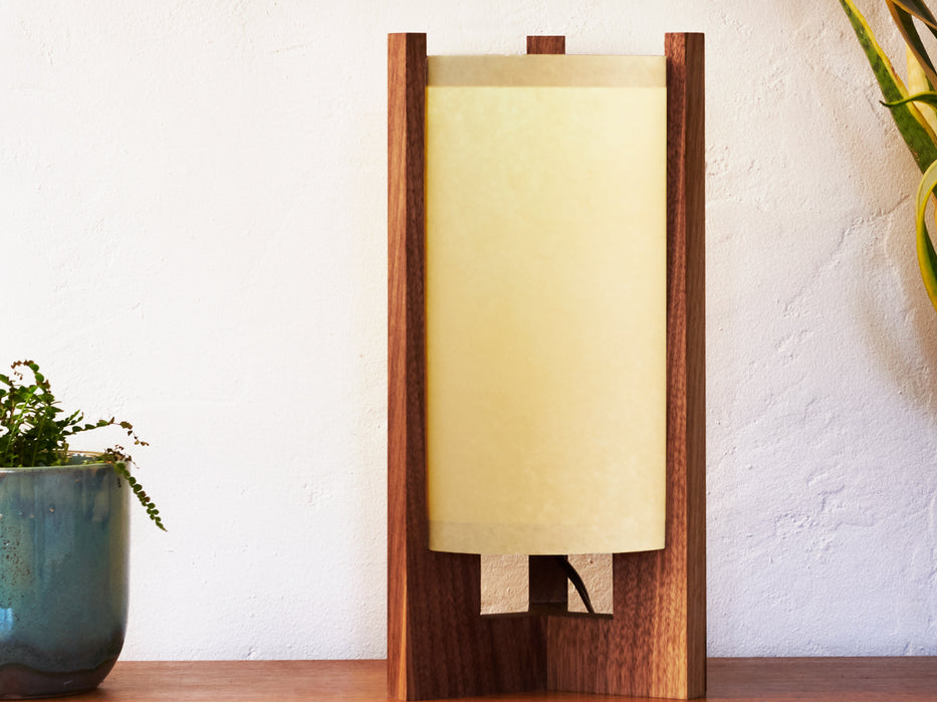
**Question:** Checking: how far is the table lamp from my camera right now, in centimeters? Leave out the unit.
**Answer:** 103.9

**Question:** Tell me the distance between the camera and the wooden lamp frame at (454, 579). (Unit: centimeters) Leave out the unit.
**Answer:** 104.9

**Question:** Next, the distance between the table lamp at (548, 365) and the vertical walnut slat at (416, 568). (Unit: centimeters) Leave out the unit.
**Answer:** 13.8

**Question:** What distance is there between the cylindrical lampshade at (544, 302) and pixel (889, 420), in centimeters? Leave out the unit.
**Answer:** 26.6

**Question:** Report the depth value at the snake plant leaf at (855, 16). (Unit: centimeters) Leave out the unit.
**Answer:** 108.5

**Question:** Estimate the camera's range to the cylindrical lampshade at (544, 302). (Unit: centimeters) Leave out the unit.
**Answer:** 104.1

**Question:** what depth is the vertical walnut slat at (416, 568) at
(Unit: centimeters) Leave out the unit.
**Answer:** 103.7

